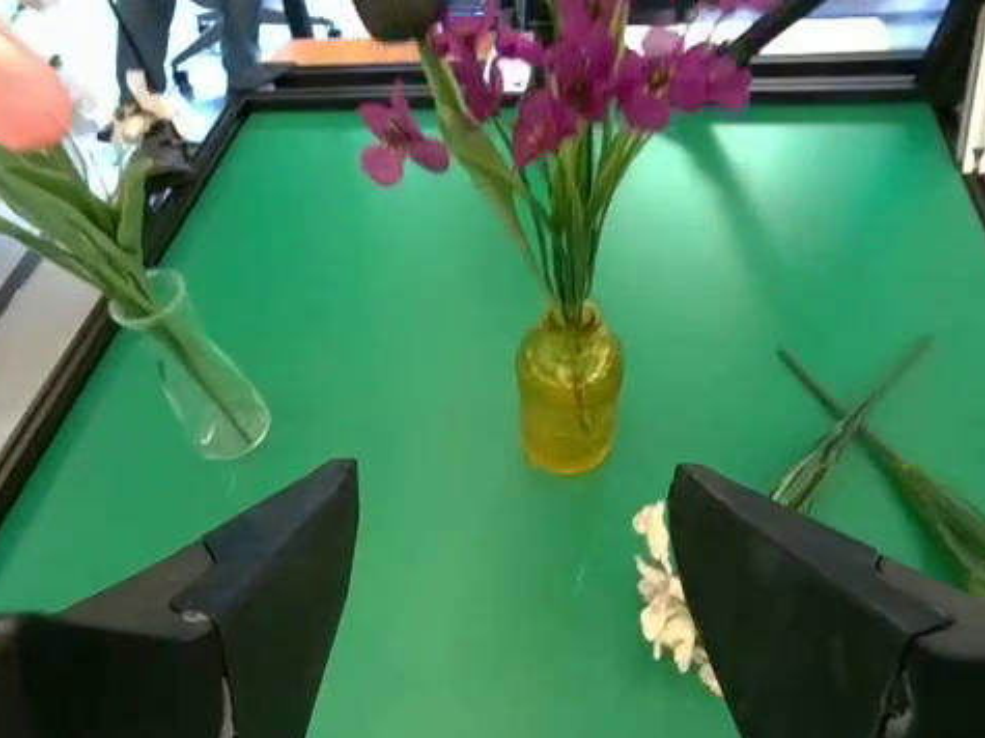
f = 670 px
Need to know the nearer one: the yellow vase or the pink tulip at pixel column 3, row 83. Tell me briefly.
The pink tulip.

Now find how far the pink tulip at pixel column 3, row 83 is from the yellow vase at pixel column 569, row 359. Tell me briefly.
Close to 0.277 m.

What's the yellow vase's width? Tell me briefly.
Best guess: 0.058 m.

